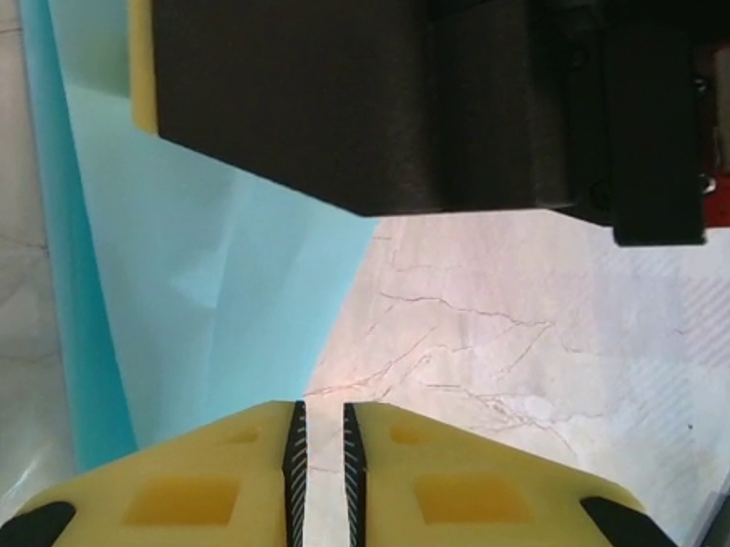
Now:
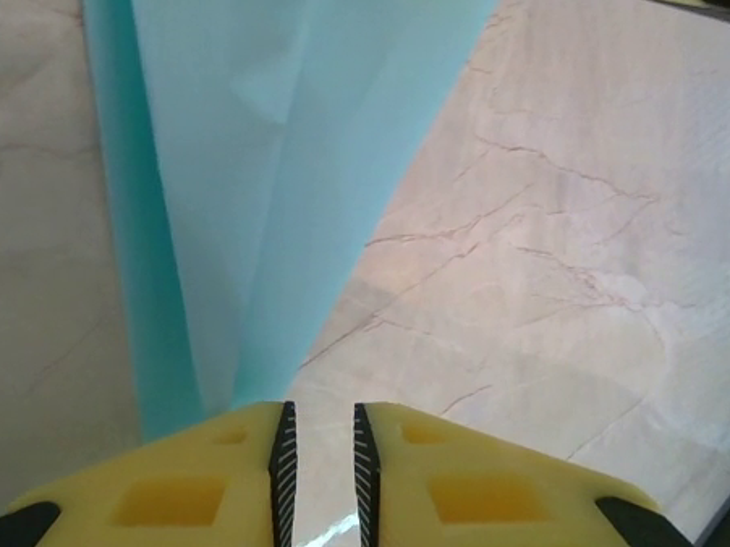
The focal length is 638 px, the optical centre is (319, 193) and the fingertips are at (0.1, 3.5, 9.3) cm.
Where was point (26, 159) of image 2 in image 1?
[1, 368]
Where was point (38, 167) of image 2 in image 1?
[10, 373]
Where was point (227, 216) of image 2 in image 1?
[170, 392]
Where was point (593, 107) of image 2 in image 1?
[484, 253]
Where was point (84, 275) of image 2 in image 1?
[47, 461]
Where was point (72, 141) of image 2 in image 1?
[38, 348]
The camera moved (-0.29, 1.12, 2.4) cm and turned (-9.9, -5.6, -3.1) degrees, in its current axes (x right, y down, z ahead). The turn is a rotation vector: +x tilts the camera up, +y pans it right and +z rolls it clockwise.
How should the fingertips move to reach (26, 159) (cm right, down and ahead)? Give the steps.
Match in image 1: (1, 368)
Lens distortion: small
With the camera's turn undone = (1, 368) rotated by (9.9, 5.6, 3.1) degrees = (78, 235)
Parallax in y = 235 − 159 = 76 px
Pixels from centre = 235 − 193 = 42 px
Depth = (focal length × move down − pixels from centre × move ahead) ÷ parallax = (638 × 1.12 − 42 × 2.4) ÷ 76 = (714.56 − 100.8) ÷ 76 = 613.76 ÷ 76 = 8.1 cm
Right of the camera = (x − centre x) × depth ÷ focal length = (26 − 319) × 8.1 ÷ 638 = -3.7 cm
Down from the camera = (y − centre y) × depth ÷ focal length = (159 − 193) × 8.1 ÷ 638 = -0.4 cm
Offset = (right, down, depth) − fingertips = (-3.7, -0.4, 8.1) − (0.1, 3.5, 9.3) = (-3.8, -3.9, -1.2) cm
If I closed now, would that point be between the fingertips? no
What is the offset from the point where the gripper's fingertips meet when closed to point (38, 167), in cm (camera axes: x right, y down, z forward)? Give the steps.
Match in image 1: (10, 373)
Lens distortion: small
With the camera's turn undone = (10, 373) rotated by (9.9, 5.6, 3.1) degrees = (86, 240)
Parallax in y = 240 − 167 = 73 px
Pixels from centre = 240 − 193 = 47 px
Depth = (focal length × move down − pixels from centre × move ahead) ÷ parallax = (638 × 1.12 − 47 × 2.4) ÷ 73 = (714.56 − 112.8) ÷ 73 = 601.76 ÷ 73 = 8.2 cm
Right of the camera = (x − centre x) × depth ÷ focal length = (38 − 319) × 8.2 ÷ 638 = -3.6 cm
Down from the camera = (y − centre y) × depth ÷ focal length = (167 − 193) × 8.2 ÷ 638 = -0.3 cm
Offset = (right, down, depth) − fingertips = (-3.6, -0.3, 8.2) − (0.1, 3.5, 9.3) = (-3.7, -3.8, -1.1) cm
If I closed now, would that point be between the fingertips? no
